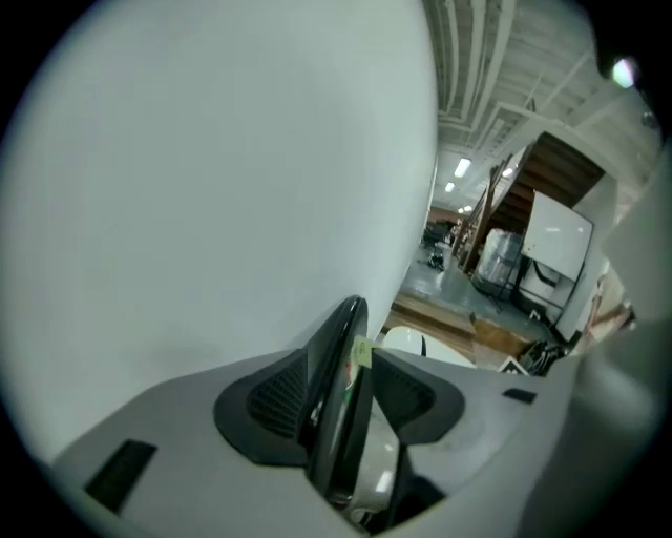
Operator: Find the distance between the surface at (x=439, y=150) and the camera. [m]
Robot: 2.580 m
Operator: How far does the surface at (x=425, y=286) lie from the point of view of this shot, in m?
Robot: 2.166 m
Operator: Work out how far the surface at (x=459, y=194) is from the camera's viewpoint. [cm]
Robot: 519.5 cm
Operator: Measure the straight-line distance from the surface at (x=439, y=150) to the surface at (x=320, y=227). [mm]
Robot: 4136 mm
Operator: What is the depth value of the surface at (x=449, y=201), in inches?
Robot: 216.5 in
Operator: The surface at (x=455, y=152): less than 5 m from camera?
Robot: Yes
